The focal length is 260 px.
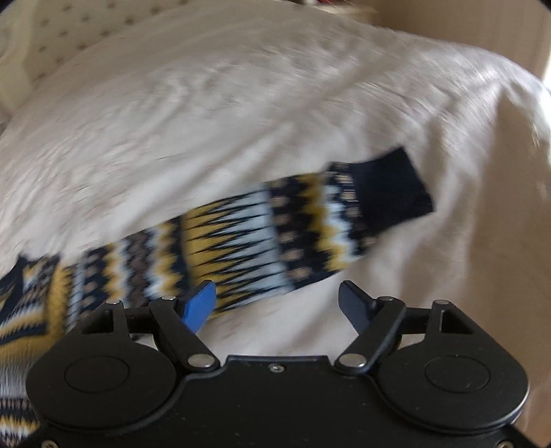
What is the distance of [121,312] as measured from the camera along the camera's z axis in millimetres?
75

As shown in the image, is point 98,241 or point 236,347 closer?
point 236,347

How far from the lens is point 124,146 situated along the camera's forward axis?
303 mm

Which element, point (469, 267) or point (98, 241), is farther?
point (98, 241)

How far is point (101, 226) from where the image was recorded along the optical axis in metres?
0.238

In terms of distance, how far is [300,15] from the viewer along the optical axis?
1.704 feet

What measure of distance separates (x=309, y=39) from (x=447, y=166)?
1.325 ft

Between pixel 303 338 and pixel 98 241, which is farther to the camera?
pixel 98 241

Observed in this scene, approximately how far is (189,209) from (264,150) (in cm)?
9.0

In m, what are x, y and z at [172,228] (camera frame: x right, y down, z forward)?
(-0.093, -0.001, 0.215)

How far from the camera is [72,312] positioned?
181mm

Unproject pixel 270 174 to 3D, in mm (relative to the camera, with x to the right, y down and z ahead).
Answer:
(-6, -47, 219)

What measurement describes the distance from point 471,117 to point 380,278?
26.6cm

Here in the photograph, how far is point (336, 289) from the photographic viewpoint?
0.589ft

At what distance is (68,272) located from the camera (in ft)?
0.668

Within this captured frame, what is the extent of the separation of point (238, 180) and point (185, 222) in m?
0.061

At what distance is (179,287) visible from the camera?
0.625 feet

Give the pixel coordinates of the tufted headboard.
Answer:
[51, 31]
